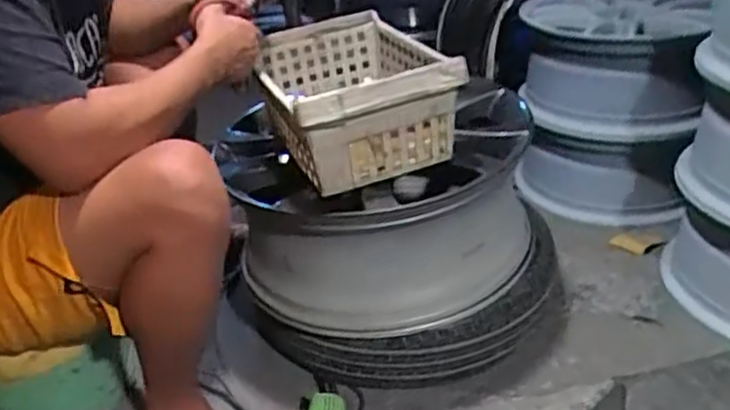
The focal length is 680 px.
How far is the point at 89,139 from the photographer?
0.728 m

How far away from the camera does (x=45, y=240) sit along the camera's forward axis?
2.497 feet

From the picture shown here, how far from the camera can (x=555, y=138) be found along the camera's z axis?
1.498 m

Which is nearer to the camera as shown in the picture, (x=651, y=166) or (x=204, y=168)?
(x=204, y=168)

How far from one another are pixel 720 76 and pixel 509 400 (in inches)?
25.08

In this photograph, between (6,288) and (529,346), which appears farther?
(529,346)

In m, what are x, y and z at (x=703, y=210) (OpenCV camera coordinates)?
(0.606, 0.010, 1.224)

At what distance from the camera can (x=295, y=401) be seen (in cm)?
109.8

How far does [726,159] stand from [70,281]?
1.064 m

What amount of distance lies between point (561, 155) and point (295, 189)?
728 millimetres

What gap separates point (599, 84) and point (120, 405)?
111.6 cm

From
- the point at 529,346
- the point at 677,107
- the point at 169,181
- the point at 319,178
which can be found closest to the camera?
the point at 169,181

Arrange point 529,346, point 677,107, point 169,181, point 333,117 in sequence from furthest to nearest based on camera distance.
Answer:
point 677,107
point 529,346
point 333,117
point 169,181

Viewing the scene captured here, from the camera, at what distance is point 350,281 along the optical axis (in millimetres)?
1036

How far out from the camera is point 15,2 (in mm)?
678

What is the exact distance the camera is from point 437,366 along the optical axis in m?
1.061

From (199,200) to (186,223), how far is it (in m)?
0.043

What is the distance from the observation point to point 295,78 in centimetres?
120.2

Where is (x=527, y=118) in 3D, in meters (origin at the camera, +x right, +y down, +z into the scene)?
(0.268, -0.143, 1.119)

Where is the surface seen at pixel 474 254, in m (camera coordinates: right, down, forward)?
(0.166, 0.076, 1.036)

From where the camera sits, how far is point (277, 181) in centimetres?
109.4

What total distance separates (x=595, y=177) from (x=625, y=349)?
18.92 inches

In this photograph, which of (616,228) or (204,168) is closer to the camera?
(204,168)
